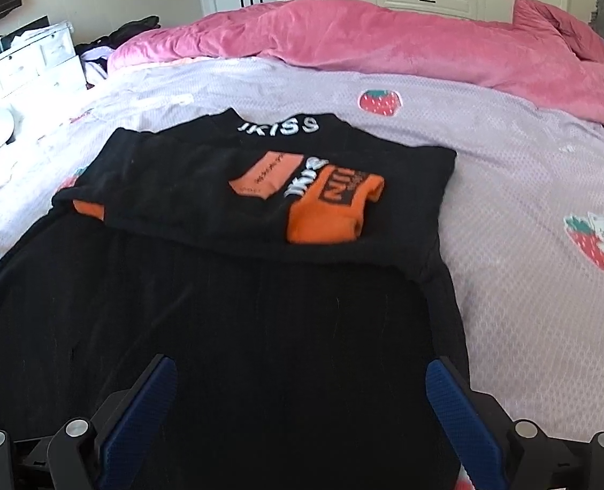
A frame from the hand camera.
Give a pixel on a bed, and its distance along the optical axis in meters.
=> (544, 177), 0.278 m
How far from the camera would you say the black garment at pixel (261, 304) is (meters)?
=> Around 0.189 m.
